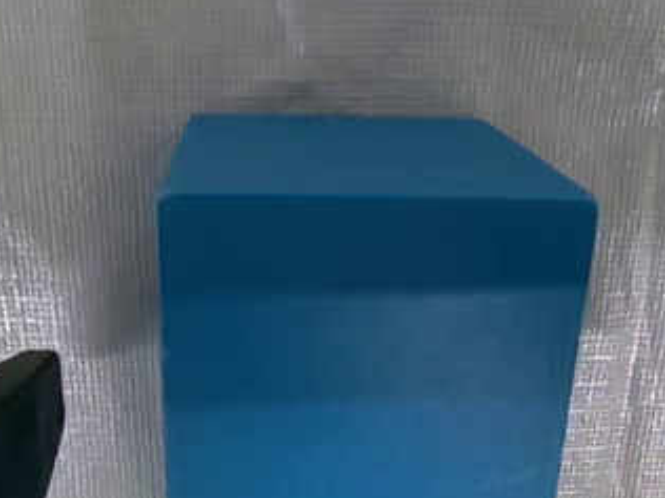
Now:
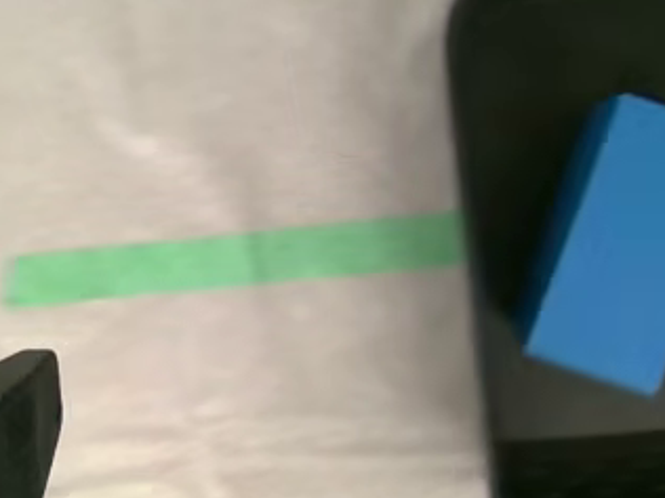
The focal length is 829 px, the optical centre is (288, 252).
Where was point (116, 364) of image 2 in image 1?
out of view
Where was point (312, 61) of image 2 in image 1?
out of view
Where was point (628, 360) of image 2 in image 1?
out of view
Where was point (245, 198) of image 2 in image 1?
out of view
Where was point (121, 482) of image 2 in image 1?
out of view
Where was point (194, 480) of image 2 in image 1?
out of view
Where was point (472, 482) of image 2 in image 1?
out of view
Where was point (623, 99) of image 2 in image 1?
out of view
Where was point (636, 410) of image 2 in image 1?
out of view
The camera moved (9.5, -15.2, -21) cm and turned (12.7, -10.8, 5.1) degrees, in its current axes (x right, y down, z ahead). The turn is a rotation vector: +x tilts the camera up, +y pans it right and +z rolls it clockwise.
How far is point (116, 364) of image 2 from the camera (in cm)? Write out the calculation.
Match in image 1: out of view, so can't triangulate
Estimated depth: about 30.4 cm
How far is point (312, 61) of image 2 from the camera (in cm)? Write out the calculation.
Match in image 1: out of view, so can't triangulate
Estimated depth: about 28.1 cm
